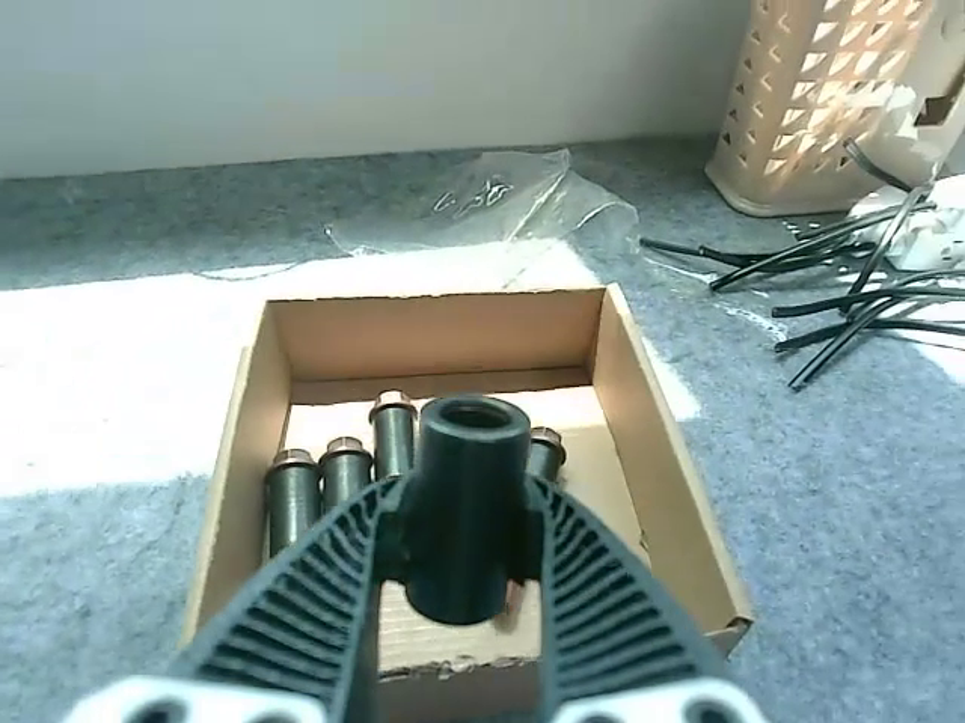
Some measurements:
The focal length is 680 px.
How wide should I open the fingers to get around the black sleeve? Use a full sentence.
The true width of the black sleeve is 21 mm.
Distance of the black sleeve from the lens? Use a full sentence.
The camera is separated from the black sleeve by 106 mm.
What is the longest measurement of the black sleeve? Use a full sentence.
The length of the black sleeve is about 40 mm.
